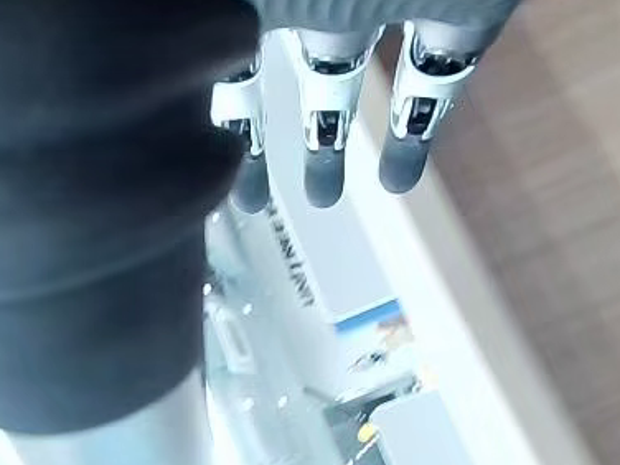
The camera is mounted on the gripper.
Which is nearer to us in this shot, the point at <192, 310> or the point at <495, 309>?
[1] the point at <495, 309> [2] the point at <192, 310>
2
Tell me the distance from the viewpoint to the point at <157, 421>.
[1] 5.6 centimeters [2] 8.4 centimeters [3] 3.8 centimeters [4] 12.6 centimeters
1
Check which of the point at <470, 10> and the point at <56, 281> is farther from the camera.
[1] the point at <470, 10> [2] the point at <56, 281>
1
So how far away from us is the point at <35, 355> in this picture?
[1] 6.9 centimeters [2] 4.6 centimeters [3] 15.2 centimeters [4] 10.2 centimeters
2
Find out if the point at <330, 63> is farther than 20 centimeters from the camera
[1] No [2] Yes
1
